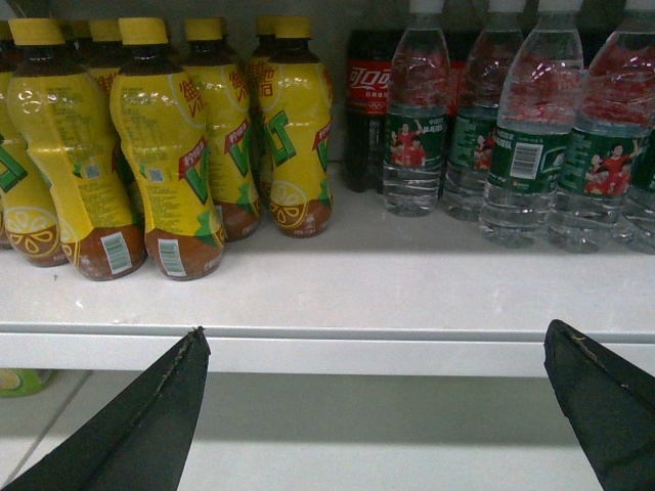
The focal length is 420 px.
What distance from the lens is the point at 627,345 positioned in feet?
0.99

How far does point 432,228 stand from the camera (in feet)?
1.49

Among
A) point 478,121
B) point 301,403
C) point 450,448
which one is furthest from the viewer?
point 301,403

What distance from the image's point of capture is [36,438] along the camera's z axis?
0.49m

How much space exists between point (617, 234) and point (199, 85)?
1.399 ft

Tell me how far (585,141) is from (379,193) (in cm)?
24.1

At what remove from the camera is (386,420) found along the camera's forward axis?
0.53 m

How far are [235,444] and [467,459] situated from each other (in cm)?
28.2

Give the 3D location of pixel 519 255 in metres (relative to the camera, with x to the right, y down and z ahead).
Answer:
(0.181, 0.000, 0.403)

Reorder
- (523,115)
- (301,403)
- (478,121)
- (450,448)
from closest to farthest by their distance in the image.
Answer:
(523,115)
(478,121)
(450,448)
(301,403)

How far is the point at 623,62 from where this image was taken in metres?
0.33

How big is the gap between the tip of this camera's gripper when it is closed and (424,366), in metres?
0.23

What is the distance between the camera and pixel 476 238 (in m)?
0.43

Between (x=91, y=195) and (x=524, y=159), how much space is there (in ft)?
1.21

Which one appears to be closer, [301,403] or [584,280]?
[584,280]

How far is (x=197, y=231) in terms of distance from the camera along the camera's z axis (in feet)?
1.12

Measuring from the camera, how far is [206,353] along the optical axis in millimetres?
103

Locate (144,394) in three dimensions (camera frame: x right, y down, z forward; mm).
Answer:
(-35, 26, 75)

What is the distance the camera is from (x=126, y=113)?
0.936ft

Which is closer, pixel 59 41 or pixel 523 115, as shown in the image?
pixel 59 41

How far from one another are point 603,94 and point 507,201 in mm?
114

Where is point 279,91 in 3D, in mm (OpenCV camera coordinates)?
(-47, -141, 351)

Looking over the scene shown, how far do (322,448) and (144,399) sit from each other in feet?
1.56

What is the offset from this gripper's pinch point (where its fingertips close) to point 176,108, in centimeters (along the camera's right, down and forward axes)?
(-12.2, -12.7, 19.2)

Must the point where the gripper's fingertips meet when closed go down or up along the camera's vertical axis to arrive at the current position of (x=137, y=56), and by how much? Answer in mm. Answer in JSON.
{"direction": "up", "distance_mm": 161}

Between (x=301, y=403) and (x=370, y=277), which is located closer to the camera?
(x=370, y=277)

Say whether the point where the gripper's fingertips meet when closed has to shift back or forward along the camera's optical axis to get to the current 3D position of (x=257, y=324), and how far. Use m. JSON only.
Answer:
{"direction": "forward", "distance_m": 0.214}
